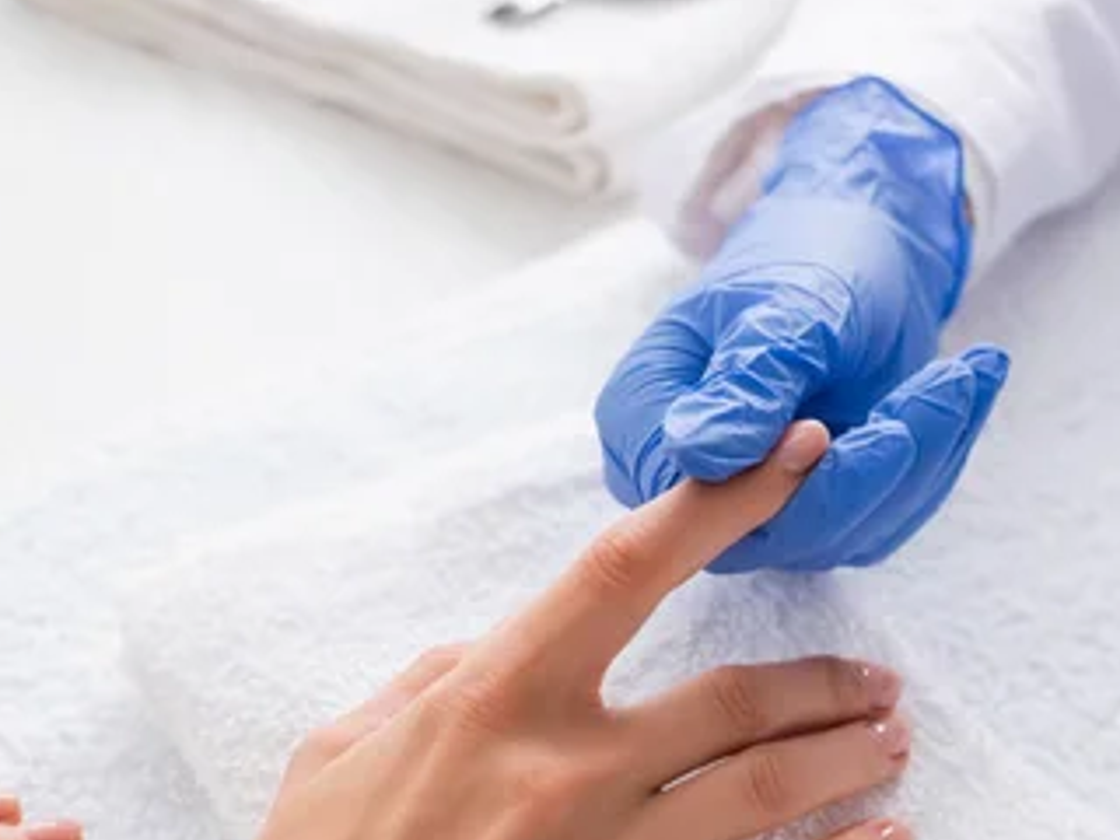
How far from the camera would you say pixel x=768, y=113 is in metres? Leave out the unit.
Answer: 0.920
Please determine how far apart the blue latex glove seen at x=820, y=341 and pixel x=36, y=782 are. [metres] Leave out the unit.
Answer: 0.222
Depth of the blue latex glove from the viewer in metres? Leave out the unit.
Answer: 0.814
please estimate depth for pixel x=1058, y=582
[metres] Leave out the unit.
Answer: 0.869
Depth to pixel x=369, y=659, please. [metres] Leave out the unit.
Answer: 0.812
